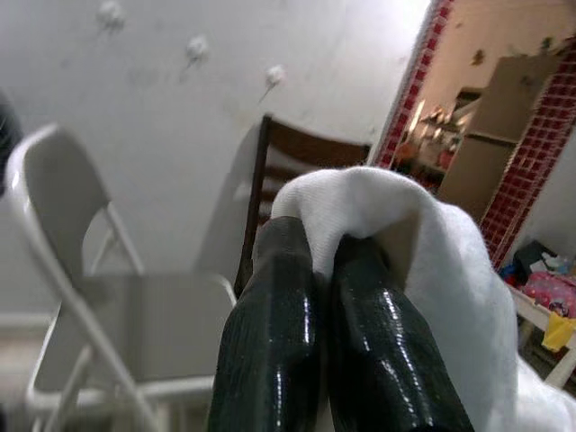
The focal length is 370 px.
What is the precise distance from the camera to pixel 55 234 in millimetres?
501

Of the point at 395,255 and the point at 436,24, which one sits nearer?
the point at 395,255

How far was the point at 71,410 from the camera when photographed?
1.894 ft

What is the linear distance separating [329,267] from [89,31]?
107.3 cm

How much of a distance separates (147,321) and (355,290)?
32.01 inches

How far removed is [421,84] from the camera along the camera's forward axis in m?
1.287

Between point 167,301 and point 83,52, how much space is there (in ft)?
2.136

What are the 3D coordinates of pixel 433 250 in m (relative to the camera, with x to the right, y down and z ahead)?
(0.030, 0.007, 0.077)

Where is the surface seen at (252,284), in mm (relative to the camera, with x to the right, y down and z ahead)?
(-7, 12, 65)

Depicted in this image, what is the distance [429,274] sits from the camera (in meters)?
0.078

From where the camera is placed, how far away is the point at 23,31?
856mm

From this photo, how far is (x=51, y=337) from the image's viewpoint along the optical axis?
0.693m

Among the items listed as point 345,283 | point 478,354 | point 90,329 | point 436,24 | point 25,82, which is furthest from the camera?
point 436,24

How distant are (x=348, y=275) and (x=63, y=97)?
108.5 centimetres

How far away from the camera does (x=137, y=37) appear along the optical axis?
926 millimetres

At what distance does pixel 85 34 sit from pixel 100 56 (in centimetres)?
5.5

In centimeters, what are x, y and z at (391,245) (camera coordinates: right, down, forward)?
(2.1, 0.6, 7.9)

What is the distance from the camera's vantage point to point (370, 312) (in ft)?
0.202

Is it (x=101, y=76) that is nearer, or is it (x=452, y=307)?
(x=452, y=307)

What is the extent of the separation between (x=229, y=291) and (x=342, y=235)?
900mm

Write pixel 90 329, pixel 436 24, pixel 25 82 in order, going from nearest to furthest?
pixel 90 329
pixel 25 82
pixel 436 24

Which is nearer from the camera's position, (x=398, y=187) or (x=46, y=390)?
(x=398, y=187)

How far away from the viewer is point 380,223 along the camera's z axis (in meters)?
0.079
